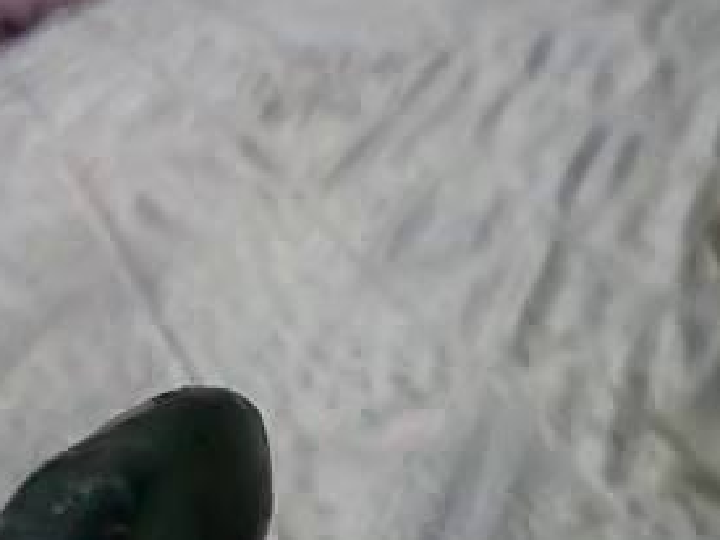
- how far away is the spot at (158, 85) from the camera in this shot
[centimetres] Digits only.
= 85.6
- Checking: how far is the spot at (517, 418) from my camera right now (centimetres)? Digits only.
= 41.0
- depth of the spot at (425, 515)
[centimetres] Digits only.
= 37.3
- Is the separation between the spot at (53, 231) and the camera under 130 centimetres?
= yes
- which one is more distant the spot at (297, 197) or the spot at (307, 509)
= spot at (297, 197)
